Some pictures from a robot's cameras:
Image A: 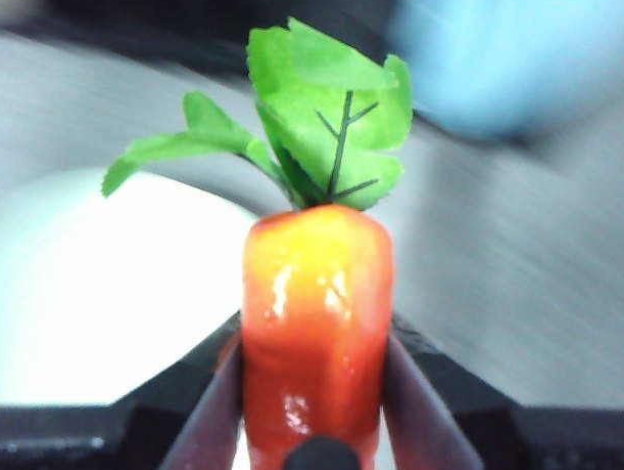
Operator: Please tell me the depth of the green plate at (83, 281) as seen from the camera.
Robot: 10.5 inches
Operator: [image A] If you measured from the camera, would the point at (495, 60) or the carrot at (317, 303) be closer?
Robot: The carrot at (317, 303)
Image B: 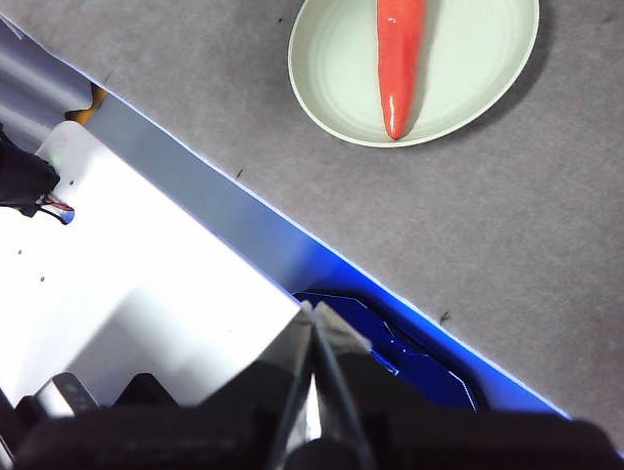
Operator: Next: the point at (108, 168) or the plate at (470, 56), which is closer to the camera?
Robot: The plate at (470, 56)
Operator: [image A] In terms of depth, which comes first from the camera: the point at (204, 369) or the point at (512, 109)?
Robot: The point at (204, 369)
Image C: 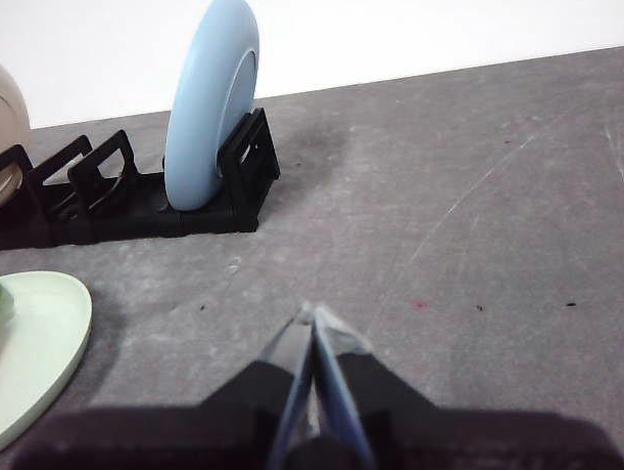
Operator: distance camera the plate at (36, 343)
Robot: 13.6 inches
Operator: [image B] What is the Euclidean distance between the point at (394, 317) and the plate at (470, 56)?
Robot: 28.9 inches
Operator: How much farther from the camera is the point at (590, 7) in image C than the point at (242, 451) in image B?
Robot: 22.9 inches
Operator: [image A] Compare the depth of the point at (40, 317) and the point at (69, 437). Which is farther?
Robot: The point at (40, 317)
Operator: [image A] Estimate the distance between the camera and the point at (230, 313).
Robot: 9.6 inches
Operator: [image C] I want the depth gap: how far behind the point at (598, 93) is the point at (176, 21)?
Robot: 8.4 inches
